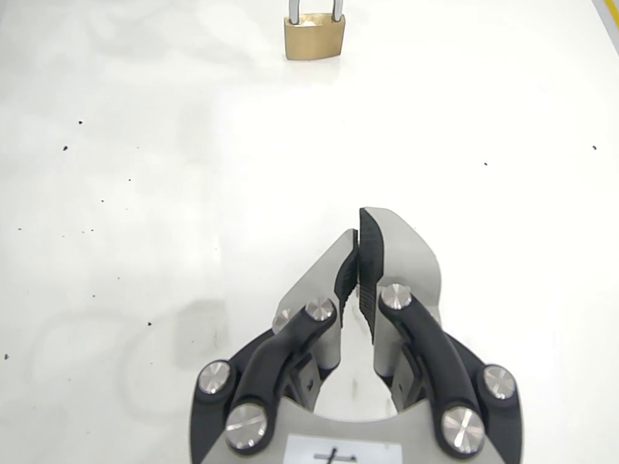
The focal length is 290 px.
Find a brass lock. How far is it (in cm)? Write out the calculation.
Pixel: (312, 36)
Edges: (288, 16), (344, 16)
Size in the image = 344 − 288 = 56 px
True size ≈ 4.1 cm
Depth = focal length × true size / size in the image = 290 × 4.1 / 56 = 21.2 cm
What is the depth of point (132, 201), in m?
0.187
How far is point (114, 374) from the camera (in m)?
0.162
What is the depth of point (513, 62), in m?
0.273
